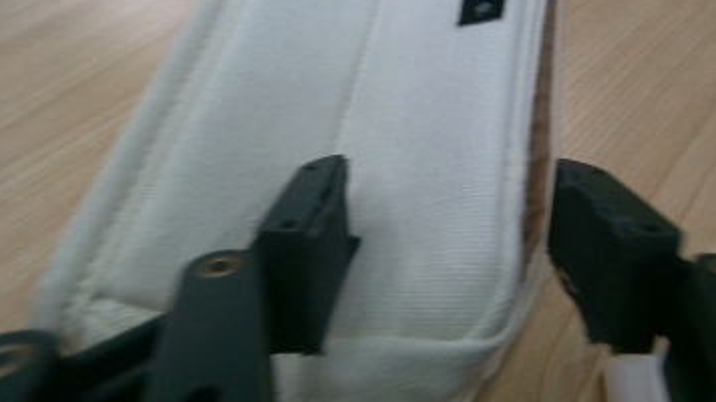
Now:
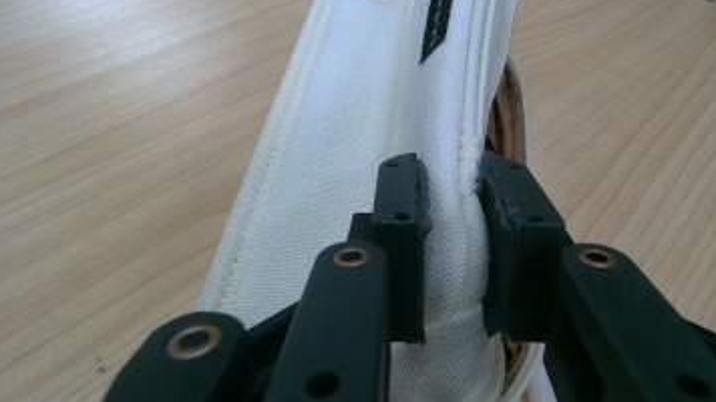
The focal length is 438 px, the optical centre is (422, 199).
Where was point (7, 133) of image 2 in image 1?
out of view
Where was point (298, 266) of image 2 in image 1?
hidden
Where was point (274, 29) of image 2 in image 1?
out of view
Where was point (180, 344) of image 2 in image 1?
on the gripper
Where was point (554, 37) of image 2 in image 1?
out of view
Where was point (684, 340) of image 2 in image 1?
on the gripper
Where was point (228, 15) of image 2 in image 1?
out of view
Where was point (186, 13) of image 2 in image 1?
out of view
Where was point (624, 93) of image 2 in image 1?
out of view
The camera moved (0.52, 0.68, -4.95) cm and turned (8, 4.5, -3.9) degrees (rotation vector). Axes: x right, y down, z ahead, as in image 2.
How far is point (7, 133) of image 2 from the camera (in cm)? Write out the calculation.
Match in image 1: out of view, so can't triangulate
Depth by eye ≈ 18.1 cm
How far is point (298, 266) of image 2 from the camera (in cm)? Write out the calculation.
Match in image 1: hidden, so can't triangulate
Depth by eye ≈ 16.5 cm
